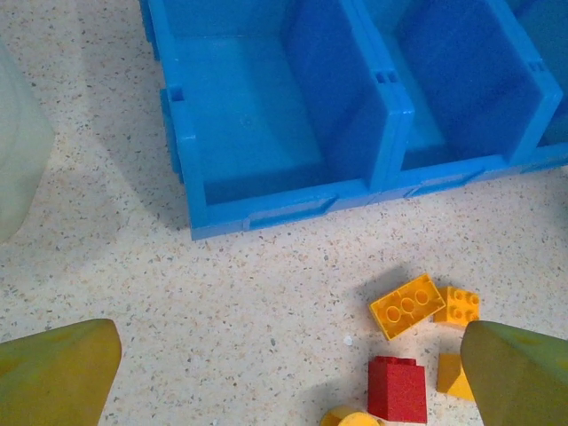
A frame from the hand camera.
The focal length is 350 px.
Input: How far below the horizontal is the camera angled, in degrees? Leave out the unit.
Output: 65
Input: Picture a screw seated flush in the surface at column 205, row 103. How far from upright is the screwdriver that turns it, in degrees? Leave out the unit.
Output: 1
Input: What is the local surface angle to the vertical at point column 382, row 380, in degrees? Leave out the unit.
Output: 4
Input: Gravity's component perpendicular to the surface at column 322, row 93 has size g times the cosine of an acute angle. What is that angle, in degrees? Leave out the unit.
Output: 89
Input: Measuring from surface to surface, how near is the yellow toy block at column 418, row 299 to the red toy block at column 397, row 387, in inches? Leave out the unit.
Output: 0.6
